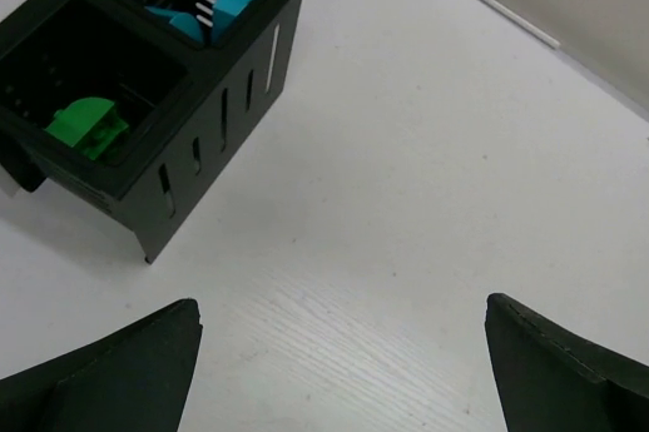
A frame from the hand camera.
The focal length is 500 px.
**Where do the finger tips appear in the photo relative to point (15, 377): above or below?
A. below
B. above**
B.

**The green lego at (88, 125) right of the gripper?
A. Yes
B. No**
B.

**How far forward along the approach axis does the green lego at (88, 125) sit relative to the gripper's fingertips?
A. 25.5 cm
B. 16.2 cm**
B.

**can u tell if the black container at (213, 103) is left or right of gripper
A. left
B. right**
A.

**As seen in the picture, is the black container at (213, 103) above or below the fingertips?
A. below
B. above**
B.

